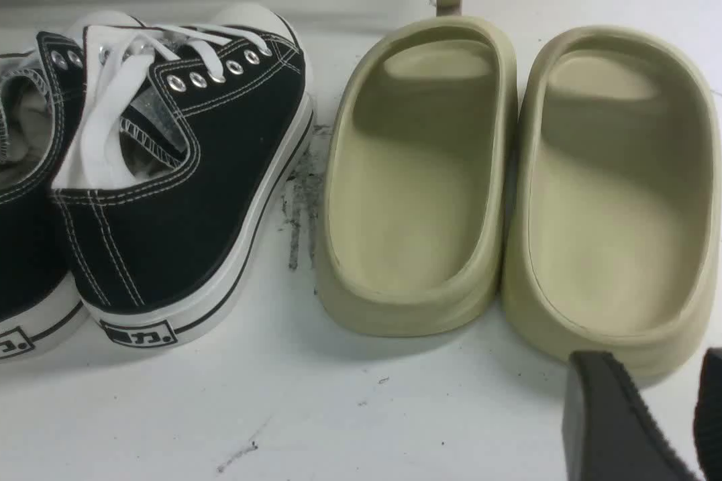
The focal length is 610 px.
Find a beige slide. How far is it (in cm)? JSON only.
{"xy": [612, 202], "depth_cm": 30.5}
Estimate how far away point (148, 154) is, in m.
0.278
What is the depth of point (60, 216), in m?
0.239
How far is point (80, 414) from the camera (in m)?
0.256
